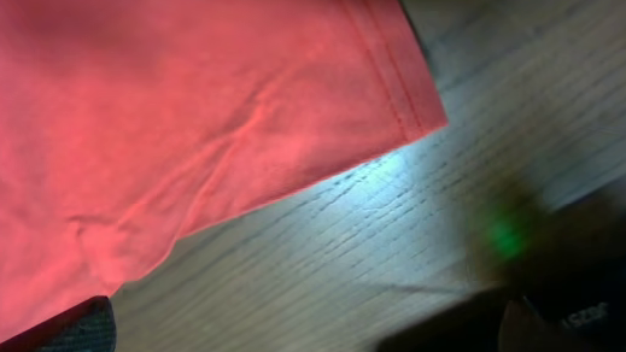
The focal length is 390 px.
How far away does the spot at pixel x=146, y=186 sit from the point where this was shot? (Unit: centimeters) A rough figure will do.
approximately 16 cm
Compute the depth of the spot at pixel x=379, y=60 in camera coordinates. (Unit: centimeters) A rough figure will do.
approximately 13 cm
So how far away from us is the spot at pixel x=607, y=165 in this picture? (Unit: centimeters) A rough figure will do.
approximately 15 cm
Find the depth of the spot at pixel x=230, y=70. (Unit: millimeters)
approximately 136 mm
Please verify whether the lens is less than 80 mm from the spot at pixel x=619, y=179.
no
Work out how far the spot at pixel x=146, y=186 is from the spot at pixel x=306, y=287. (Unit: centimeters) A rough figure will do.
approximately 9 cm
